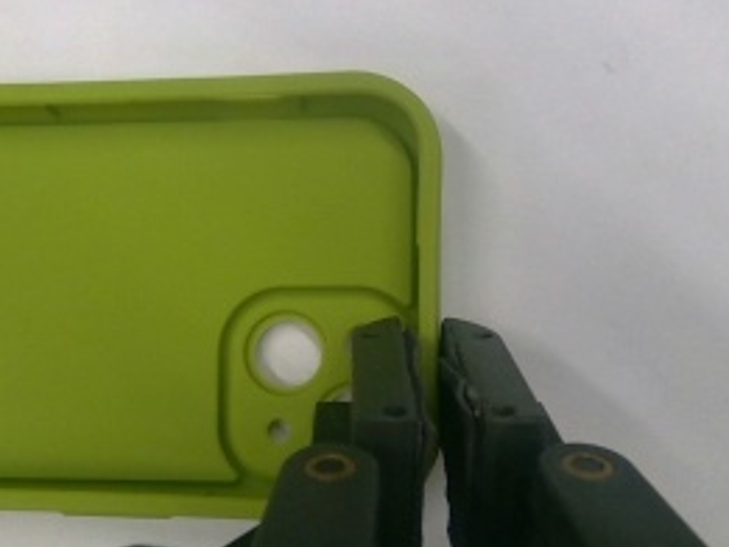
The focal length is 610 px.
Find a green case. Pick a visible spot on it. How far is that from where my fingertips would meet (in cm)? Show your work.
Where the fingertips would meet: at (415, 367), depth ≈ 11.2 cm
Green case: at (54, 241), depth ≈ 9.9 cm
Forward = object depth − fingertip depth = 9.9 − 11.2 = -1.3 cm
Right of the fingertips ≈ -6.0 cm
Down from the fingertips ≈ -2.1 cm
Straight-line distance = √(forward² + right² + down²) = √((-1.3)² + (-6.0)² + (-2.1)²) = 6.5 cm
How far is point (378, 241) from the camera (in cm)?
9.7
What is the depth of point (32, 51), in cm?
12.3
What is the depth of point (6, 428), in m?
0.098
